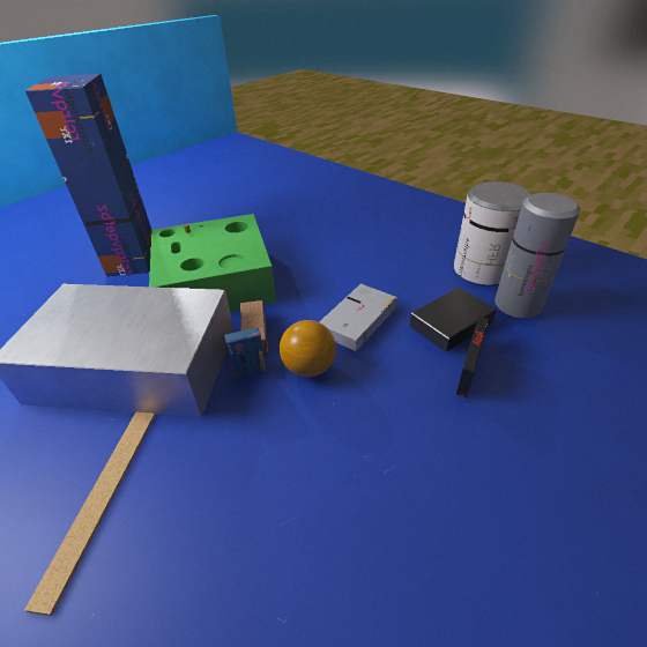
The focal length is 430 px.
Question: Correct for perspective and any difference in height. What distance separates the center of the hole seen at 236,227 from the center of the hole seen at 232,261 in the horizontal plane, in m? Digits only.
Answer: 0.085

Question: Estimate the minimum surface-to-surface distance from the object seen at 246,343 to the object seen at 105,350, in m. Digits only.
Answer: 0.014

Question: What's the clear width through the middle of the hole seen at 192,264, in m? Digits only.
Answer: 0.028

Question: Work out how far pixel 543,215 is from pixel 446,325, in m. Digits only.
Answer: 0.142

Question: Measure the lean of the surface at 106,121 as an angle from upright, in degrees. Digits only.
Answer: 0

